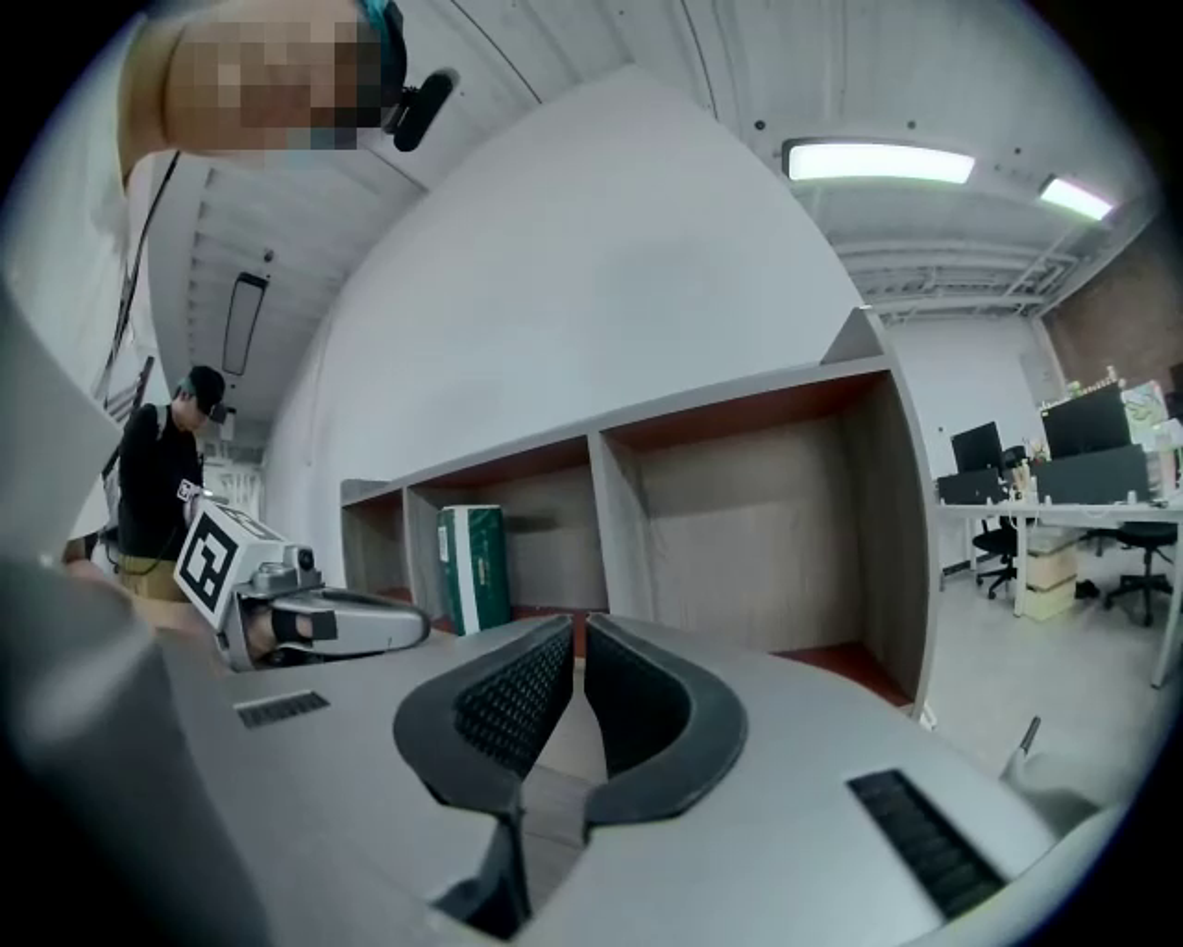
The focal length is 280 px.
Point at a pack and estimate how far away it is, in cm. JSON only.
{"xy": [475, 566], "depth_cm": 32.4}
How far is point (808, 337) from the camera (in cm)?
28.0
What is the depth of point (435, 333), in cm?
61.1
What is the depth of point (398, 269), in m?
0.820
